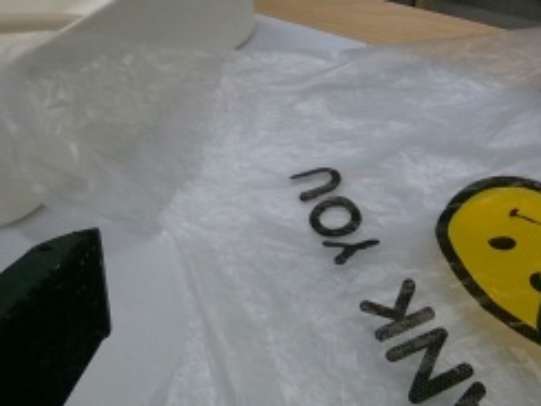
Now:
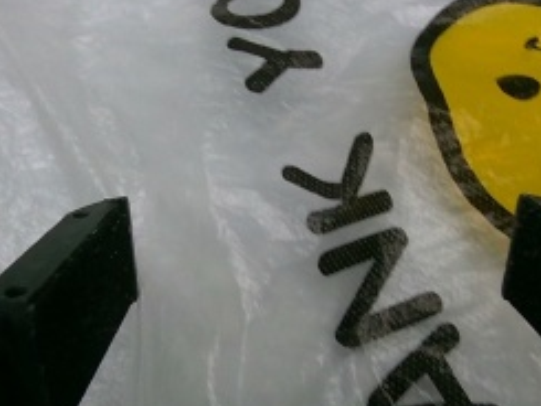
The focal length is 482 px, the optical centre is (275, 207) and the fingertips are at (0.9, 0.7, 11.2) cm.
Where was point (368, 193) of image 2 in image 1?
[415, 311]
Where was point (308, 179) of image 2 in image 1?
[376, 308]
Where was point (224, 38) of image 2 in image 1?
[319, 240]
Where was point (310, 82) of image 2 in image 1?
[371, 253]
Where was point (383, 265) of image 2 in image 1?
[432, 350]
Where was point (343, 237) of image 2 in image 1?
[402, 338]
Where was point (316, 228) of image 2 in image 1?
[382, 336]
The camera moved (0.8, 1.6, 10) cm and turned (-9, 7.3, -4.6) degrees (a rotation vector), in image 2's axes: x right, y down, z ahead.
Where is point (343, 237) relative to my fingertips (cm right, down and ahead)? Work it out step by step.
Match in image 1: (402, 338)
Lens distortion: small, but there's too little parallax to triangulate reliably
Estimated depth ≈ 12.3 cm
Right of the camera = (x − centre x) × depth / focal length = (343 − 275) × 12.3 / 482 = 1.7 cm
Down from the camera = (y − centre y) × depth / focal length = (237 − 207) × 12.3 / 482 = 0.8 cm
From the fingertips = (right, down, depth) − fingertips = (1.7, 0.8, 12.3) − (0.9, 0.7, 11.2) = (0.8, 0.1, 1.1) cm
Between the fingers? maybe
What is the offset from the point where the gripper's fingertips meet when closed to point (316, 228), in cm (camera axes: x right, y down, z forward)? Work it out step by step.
Match in image 1: (382, 336)
Lens distortion: too large to triangulate
Estimated depth ≈ 12.4 cm
Right of the camera = (x − centre x) × depth / focal length = (316 − 275) × 12.4 / 482 = 1.1 cm
Down from the camera = (y − centre y) × depth / focal length = (228 − 207) × 12.4 / 482 = 0.5 cm
From the fingertips = (right, down, depth) − fingertips = (1.1, 0.5, 12.4) − (0.9, 0.7, 11.2) = (0.2, -0.2, 1.2) cm
Between the fingers? maybe
